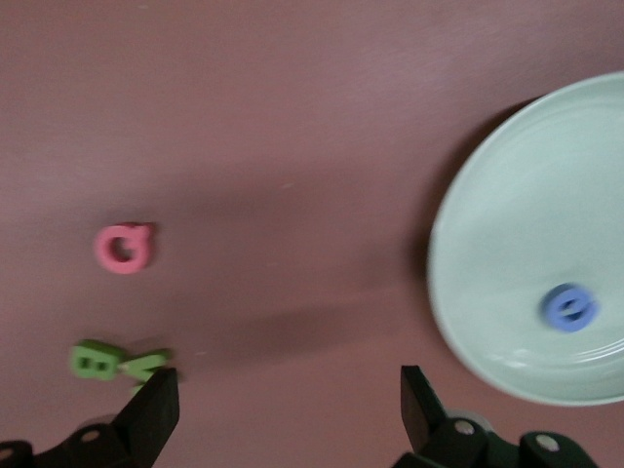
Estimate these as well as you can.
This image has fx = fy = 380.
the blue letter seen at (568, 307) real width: 33 mm
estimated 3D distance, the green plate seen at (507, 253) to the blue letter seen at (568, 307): 54 mm
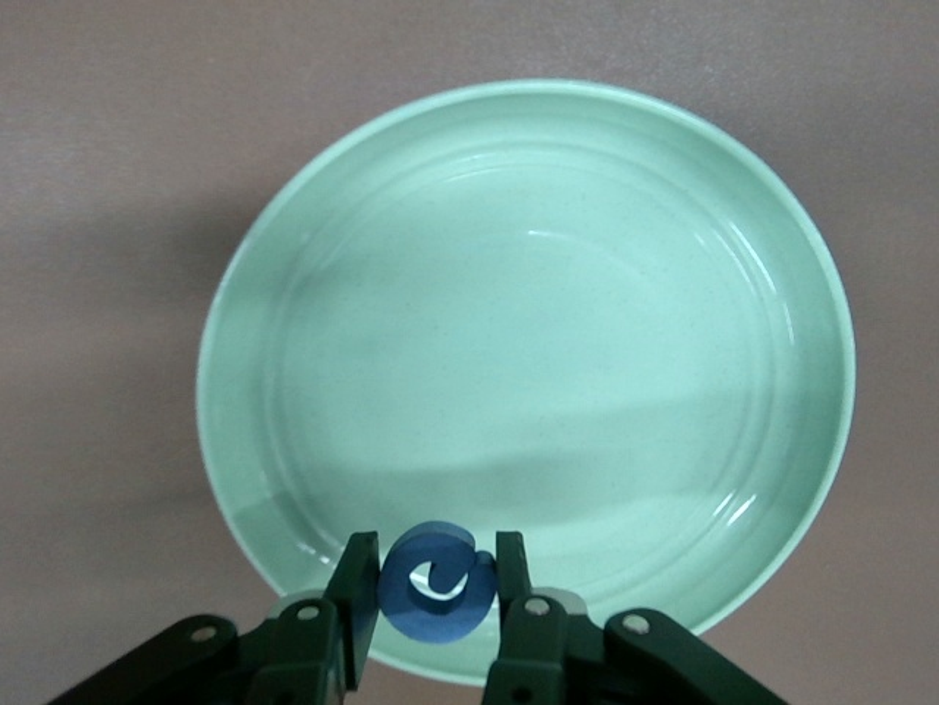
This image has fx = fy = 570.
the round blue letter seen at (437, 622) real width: 31 mm
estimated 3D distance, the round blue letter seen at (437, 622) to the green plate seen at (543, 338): 90 mm
